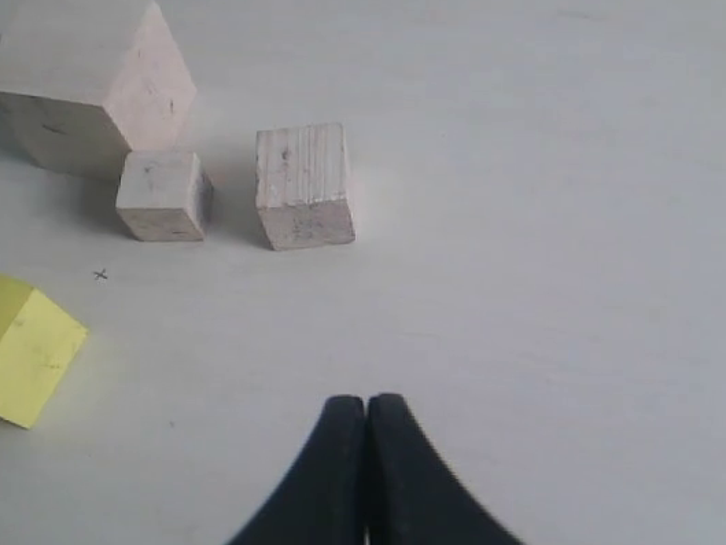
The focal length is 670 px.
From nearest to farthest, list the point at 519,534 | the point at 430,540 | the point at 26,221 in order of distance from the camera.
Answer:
the point at 430,540 → the point at 519,534 → the point at 26,221

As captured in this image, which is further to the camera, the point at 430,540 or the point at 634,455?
the point at 634,455

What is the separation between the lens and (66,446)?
36.0 cm

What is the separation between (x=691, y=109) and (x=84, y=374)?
385mm

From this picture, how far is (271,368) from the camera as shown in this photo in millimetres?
366

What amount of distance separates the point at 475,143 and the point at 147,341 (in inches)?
8.90

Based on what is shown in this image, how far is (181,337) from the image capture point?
1.246 ft

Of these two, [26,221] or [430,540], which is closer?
[430,540]

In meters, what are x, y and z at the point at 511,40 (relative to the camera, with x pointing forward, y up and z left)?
(0.446, 0.153, -0.098)

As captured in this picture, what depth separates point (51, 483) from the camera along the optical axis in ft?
1.155

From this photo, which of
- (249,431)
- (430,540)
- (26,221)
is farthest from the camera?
(26,221)

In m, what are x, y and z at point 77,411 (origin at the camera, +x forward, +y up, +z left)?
(0.367, -0.075, 0.154)

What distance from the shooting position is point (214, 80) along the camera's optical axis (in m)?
0.458

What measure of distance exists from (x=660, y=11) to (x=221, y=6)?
0.986 feet

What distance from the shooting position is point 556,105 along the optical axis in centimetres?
42.1

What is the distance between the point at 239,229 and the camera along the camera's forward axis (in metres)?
0.406

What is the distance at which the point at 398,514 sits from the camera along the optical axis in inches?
3.14

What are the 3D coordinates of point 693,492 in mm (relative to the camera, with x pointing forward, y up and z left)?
(318, -101, -152)

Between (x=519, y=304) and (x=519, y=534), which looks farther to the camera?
(x=519, y=304)

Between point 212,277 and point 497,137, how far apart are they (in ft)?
0.630

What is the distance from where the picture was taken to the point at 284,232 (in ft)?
1.238

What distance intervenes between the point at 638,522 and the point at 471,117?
0.244 m

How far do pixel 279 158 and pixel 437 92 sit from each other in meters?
0.128
